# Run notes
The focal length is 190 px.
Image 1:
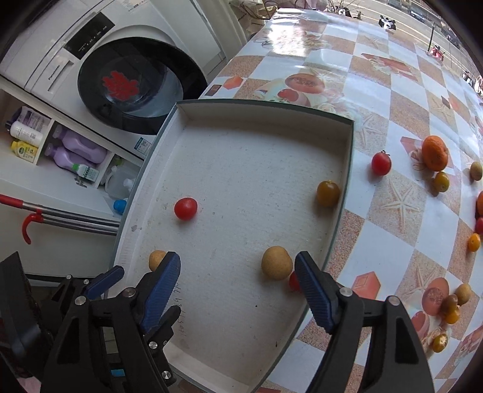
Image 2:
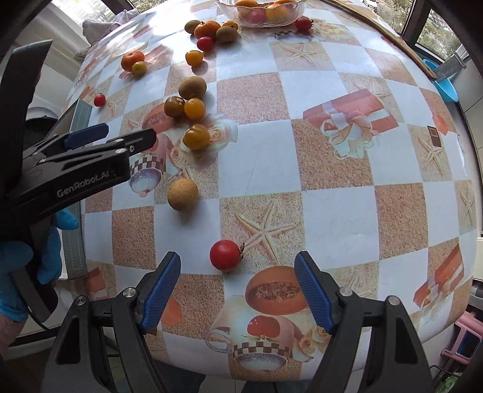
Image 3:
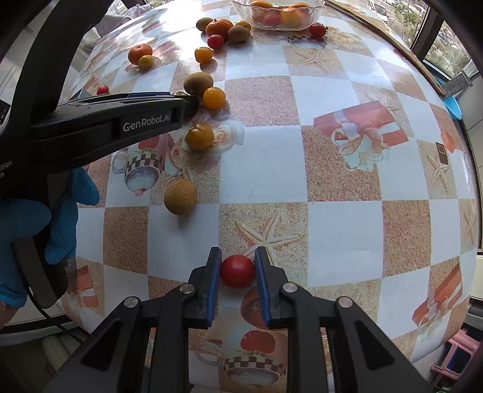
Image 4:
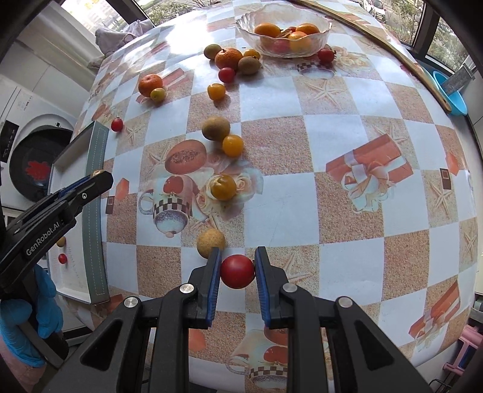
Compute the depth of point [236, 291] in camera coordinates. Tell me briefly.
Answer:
It's 15.7 cm away.
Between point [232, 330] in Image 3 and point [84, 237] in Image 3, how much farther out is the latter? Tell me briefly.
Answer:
Roughly 4.6 cm farther from the camera.
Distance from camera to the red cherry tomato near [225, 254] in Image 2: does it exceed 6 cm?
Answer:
Yes
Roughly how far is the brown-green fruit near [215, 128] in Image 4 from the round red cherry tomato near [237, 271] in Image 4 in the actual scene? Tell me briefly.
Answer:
Somewhere around 12.8 cm.
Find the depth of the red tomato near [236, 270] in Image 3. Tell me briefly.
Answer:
I'd say 11.3 cm.
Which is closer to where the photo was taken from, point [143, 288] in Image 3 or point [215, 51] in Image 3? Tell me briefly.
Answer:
Pretty sure it's point [143, 288] in Image 3.
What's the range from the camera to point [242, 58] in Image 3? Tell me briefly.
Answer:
15.9 cm or so.
